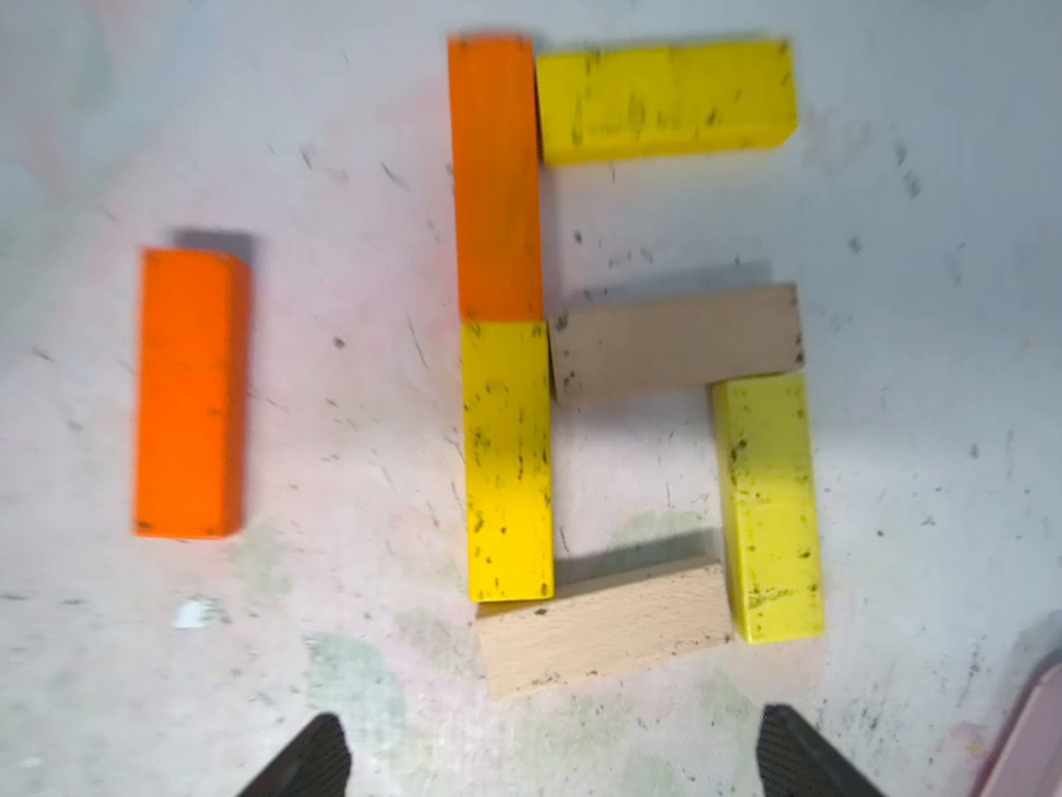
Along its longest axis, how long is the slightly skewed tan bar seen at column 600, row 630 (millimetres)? 88 millimetres.
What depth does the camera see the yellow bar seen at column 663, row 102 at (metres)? 0.173 metres.
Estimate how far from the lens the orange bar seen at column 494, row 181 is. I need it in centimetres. 17.0 centimetres.
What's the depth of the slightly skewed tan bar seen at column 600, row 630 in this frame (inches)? 6.9 inches.
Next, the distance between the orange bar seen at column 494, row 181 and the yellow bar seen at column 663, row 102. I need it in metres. 0.064 metres.
